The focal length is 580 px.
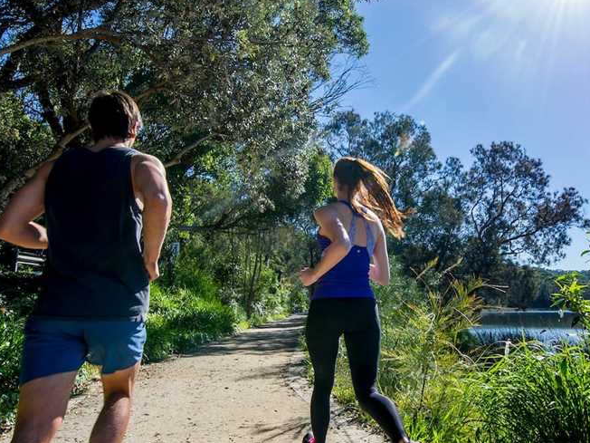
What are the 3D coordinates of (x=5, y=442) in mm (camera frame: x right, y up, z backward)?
(-2397, -1831, -4879)

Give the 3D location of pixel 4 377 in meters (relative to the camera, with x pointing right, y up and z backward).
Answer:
(-2.91, -1.56, -5.90)

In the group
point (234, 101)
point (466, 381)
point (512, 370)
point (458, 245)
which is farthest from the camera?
point (458, 245)

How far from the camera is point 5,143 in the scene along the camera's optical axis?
9.00m

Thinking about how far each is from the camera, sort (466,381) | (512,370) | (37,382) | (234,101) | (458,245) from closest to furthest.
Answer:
(37,382), (512,370), (466,381), (234,101), (458,245)

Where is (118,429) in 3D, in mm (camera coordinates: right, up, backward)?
(-663, -780, -2195)

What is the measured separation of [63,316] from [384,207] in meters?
2.14

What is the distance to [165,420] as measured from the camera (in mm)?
5599

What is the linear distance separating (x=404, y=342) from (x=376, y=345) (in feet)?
10.1

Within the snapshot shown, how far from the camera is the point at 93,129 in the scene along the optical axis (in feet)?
7.79

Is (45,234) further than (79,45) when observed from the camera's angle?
No

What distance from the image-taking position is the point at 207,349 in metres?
12.9

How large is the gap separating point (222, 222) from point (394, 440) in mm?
15078

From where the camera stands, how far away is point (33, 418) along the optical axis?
77.9 inches

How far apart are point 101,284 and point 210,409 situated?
4380 mm

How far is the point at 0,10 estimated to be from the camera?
746 centimetres

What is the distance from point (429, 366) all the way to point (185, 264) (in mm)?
16882

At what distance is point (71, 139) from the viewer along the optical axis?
32.4 ft

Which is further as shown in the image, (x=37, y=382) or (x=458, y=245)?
(x=458, y=245)

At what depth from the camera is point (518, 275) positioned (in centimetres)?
3363

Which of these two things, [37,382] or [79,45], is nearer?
[37,382]

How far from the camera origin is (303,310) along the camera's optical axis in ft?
145

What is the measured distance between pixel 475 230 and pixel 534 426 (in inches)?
1257
